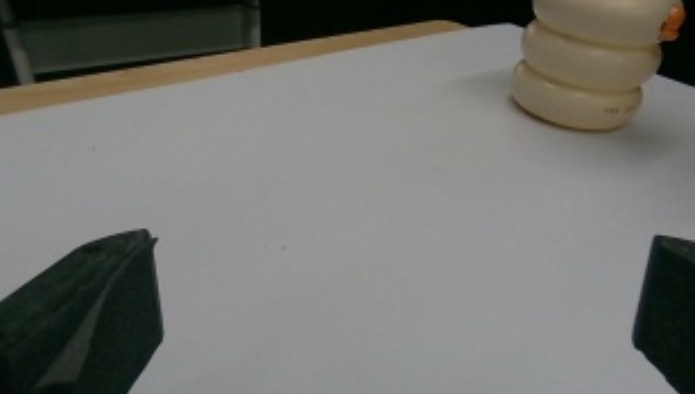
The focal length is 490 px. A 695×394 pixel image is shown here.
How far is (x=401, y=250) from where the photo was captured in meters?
0.251

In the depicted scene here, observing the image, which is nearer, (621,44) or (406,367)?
(406,367)

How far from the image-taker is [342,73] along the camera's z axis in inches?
17.78

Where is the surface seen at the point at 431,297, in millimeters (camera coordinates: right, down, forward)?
(39, 47, 224)

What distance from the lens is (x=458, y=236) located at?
0.872 feet

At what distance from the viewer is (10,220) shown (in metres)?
0.241

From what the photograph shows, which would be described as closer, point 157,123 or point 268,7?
point 157,123

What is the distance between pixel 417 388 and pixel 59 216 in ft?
0.641

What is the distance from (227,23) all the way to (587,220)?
169.2 cm

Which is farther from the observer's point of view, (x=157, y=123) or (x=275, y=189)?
(x=157, y=123)

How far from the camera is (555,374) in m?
0.195

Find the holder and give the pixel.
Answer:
(591, 50)

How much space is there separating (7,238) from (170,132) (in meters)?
0.126

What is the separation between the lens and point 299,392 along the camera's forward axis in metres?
0.177

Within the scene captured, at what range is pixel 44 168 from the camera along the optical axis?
28.3 cm

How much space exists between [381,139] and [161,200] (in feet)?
0.510

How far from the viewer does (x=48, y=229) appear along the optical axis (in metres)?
0.239

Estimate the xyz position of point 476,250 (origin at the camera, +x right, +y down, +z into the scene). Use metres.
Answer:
(0.068, 0.028, 0.257)
